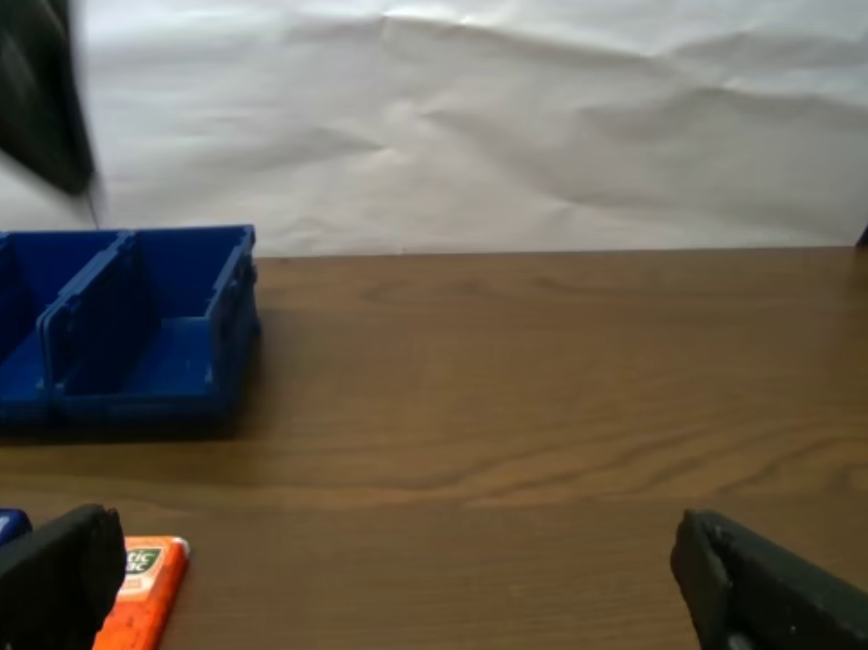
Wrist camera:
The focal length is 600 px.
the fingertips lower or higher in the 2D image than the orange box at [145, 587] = higher
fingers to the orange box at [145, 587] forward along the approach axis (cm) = 10
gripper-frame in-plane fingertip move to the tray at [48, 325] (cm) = 21 left, 8 down
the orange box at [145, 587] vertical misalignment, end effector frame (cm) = 15 down
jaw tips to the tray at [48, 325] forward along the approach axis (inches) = 9
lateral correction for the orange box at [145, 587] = left
